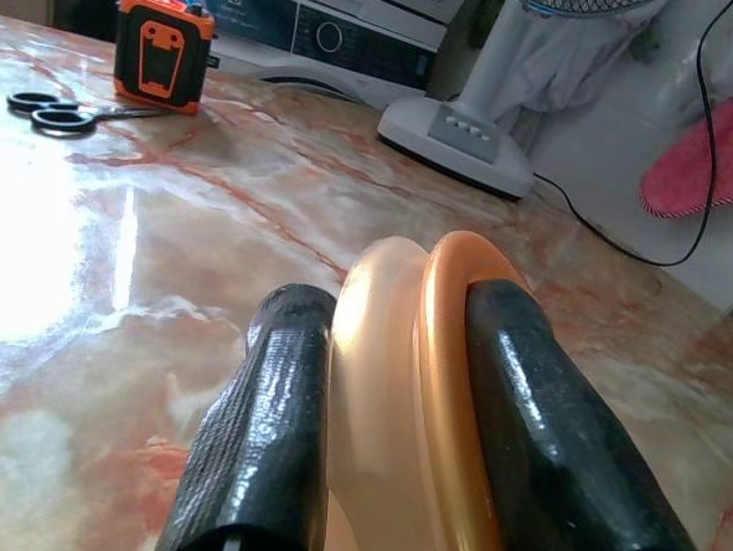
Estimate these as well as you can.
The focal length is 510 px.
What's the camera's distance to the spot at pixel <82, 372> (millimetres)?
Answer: about 214 millimeters
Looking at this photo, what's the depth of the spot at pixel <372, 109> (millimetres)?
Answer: about 817 millimeters
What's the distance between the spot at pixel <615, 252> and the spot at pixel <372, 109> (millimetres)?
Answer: about 428 millimeters
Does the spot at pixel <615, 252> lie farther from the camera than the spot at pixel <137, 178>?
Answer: yes
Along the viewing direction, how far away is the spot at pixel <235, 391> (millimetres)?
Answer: about 67 millimeters
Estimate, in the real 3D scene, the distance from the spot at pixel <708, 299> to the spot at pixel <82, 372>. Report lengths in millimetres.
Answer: about 824 millimeters
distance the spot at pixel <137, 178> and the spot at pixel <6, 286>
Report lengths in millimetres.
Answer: about 152 millimeters
